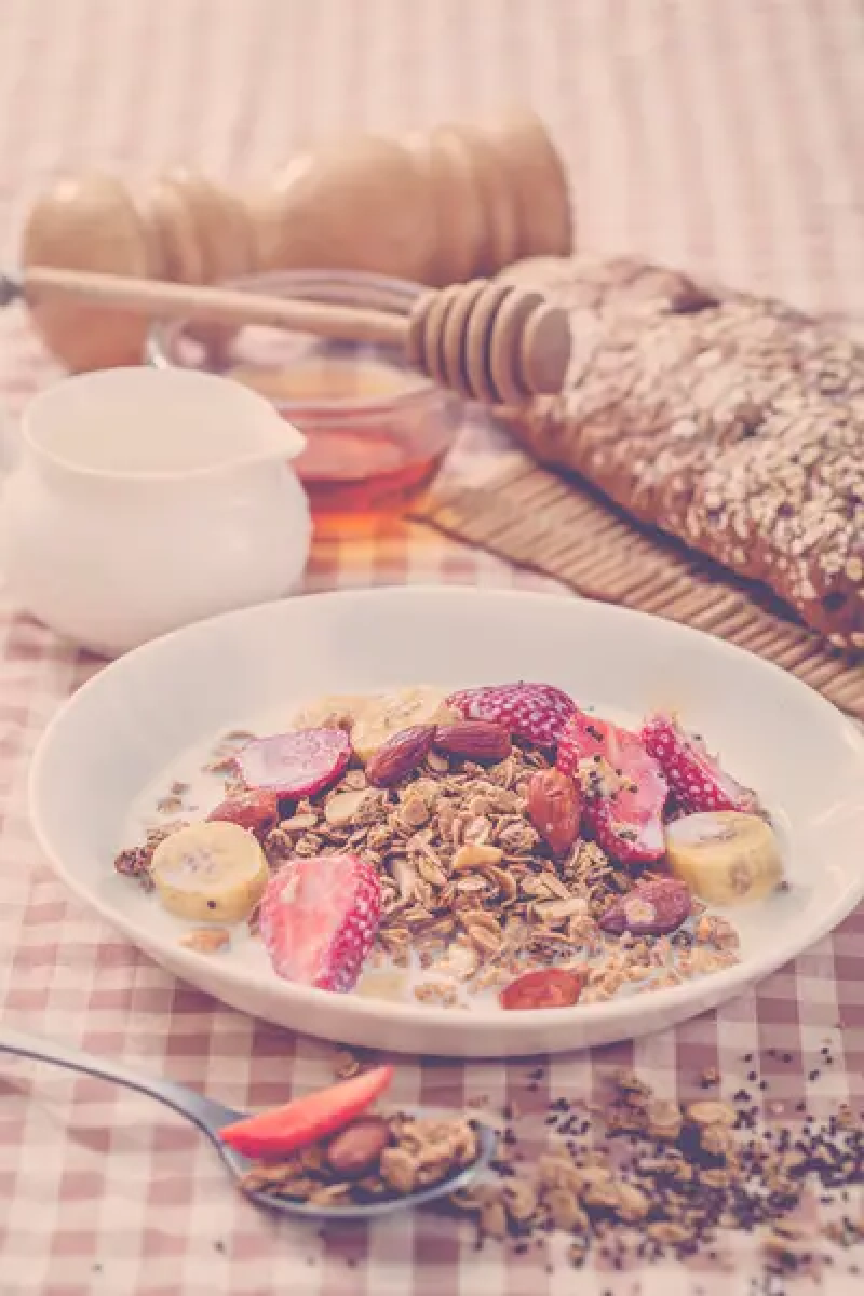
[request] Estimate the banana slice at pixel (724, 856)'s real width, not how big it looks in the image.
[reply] About 3 centimetres
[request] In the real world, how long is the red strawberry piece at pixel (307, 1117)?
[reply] About 4 centimetres
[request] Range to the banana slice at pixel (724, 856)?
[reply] About 72 centimetres
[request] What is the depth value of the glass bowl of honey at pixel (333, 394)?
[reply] About 94 centimetres
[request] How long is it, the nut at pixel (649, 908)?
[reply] About 2 centimetres
